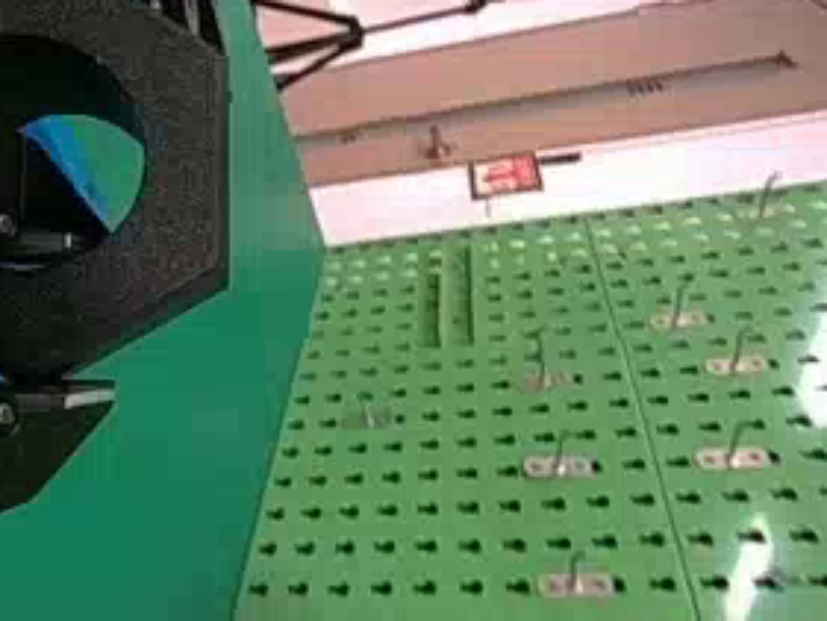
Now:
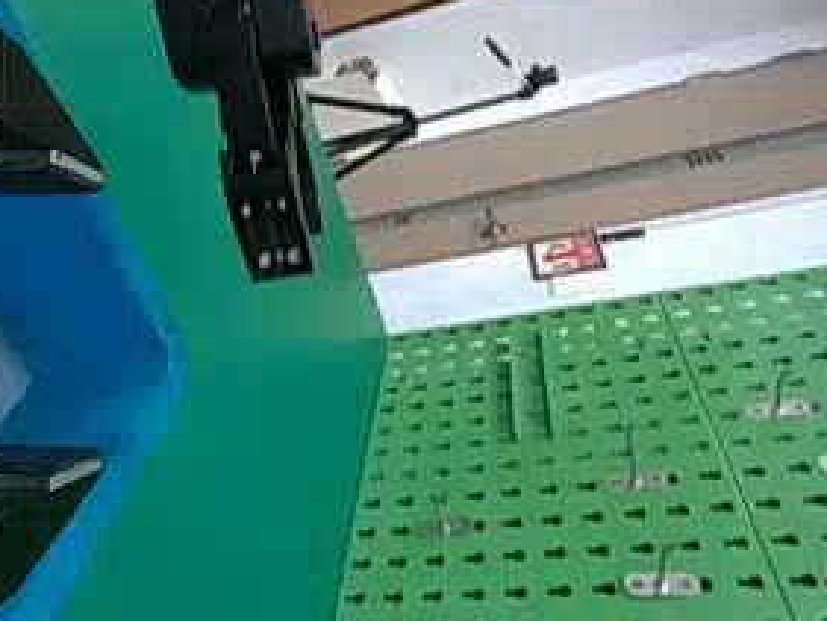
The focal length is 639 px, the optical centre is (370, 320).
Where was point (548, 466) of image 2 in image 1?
[467, 367]
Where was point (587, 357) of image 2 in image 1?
[512, 271]
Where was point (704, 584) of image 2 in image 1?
[595, 467]
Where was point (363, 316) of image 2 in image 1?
[302, 227]
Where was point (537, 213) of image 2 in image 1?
[480, 134]
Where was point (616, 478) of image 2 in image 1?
[526, 377]
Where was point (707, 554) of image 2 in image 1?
[600, 442]
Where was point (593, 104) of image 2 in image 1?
[546, 27]
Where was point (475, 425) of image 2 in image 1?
[403, 330]
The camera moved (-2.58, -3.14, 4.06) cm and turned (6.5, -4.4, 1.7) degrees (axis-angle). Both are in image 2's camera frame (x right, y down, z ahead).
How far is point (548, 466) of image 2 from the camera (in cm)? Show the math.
Same point in image 1: (467, 367)
Lens distortion: small
Corrected for the turn = (467, 367) rotated by (-6.5, 4.4, -1.7) degrees = (522, 438)
Parallax in y = 438 - 466 = -28 px
Pixels from centre = 438 - 320 = 118 px
Depth = (focal length * move down - pixels from centre * move ahead) / parallax = (639 * (-3.14) - 118 * 4.06) / (-28) = (-2006.46 - 479.08) / (-28) = -2485.54 / (-28) = 88.8 cm
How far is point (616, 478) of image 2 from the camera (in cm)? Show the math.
Same point in image 1: (526, 377)
Lens distortion: small
Corrected for the turn = (526, 377) rotated by (-6.5, 4.4, -1.7) degrees = (585, 448)
Parallax in x = 585 - 616 = -31 px
Pixels from centre = 585 - 370 = 215 px
Depth = (focal length * move right - pixels from centre * move ahead) / parallax = (639 * (-2.58) - 215 * 4.06) / (-31) = (-1648.62 - 872.9) / (-31) = -2521.52 / (-31) = 81.3 cm
